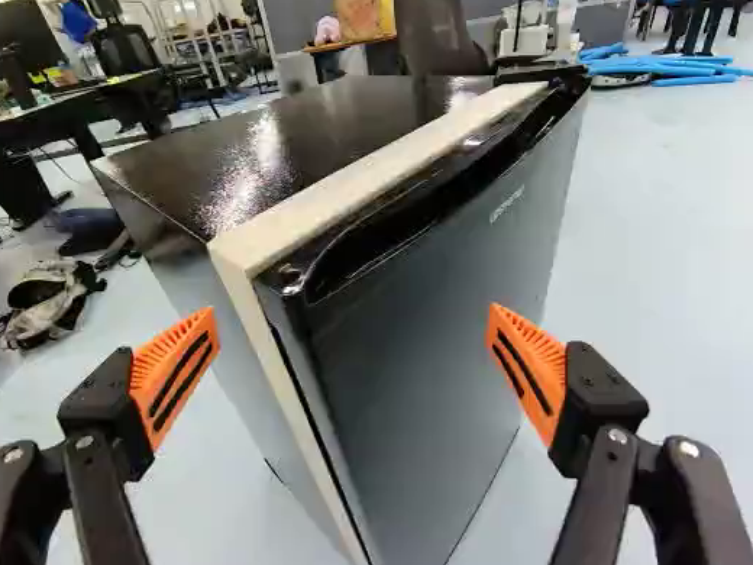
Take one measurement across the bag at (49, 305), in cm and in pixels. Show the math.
Actual span ≈ 28.5 cm
Endpoints: (21, 280), (74, 327)
Span in the image = √((74 − 21)² + (327 − 280)²) = 71 px
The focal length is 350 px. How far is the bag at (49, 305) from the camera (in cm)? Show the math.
Distance from the camera = focal length × actual span ÷ span in the image = 350 × 28.5 ÷ 71 = 140.5 cm
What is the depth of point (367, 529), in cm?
34.1
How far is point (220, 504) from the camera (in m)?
0.787
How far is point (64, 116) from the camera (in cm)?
138.1
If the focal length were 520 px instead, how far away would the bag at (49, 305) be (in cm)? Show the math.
Distance from the camera = focal length × actual span ÷ span in the image = 520 × 28.5 ÷ 71 = 208.7 cm
